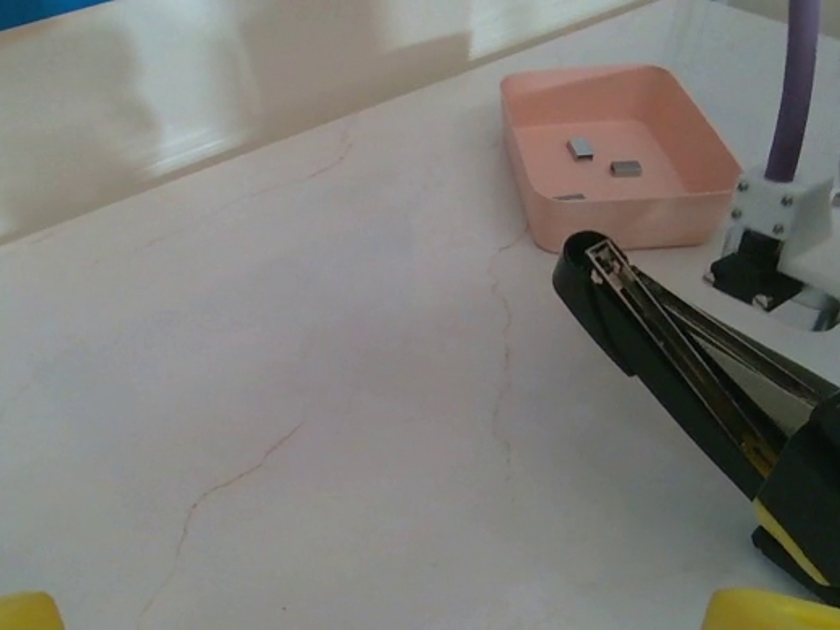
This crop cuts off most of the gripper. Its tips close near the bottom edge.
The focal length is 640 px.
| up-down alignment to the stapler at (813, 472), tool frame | Down 3 cm. |
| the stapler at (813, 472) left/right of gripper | Right. |
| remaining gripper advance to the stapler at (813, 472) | 9 cm. |
